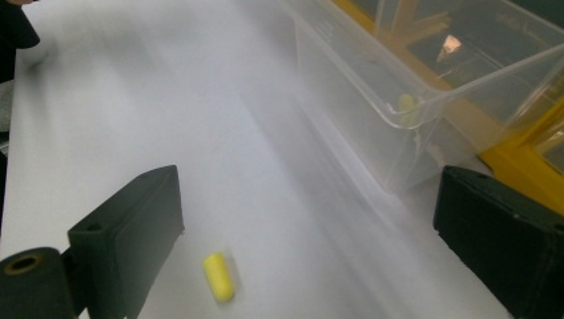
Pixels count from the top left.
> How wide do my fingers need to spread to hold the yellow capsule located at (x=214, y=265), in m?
0.012 m
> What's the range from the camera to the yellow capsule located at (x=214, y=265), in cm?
16.3 cm
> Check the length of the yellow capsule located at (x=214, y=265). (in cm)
2.6 cm
